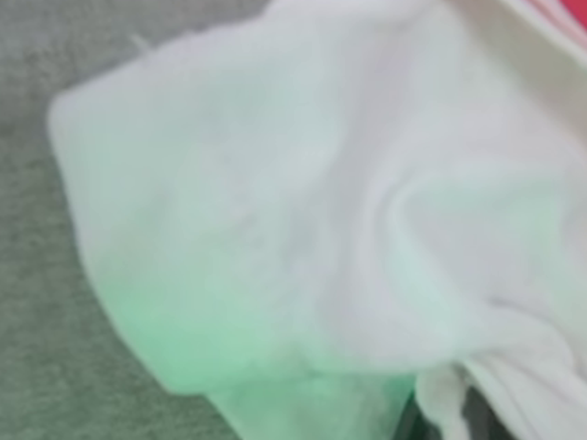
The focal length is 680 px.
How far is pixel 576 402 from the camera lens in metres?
0.091

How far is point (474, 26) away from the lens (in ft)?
0.350

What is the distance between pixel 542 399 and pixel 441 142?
0.041 m

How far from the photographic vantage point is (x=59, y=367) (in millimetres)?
99

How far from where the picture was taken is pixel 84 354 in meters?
0.099

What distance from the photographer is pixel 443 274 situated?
0.096 meters

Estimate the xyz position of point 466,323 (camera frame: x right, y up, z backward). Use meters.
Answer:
(0.024, -0.015, -0.093)

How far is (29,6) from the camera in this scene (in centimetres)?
11.3

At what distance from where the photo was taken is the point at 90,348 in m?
0.099

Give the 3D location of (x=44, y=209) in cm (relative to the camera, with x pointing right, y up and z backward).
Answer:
(-3.3, 0.1, -10.4)

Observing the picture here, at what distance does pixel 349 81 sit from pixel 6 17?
5.0cm

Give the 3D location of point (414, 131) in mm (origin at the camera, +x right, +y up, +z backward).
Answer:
(18, 14, -103)

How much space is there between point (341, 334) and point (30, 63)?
0.059m

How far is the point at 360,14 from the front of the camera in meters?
0.104

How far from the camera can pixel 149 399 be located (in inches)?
3.80

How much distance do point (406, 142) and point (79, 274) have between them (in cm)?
4.9
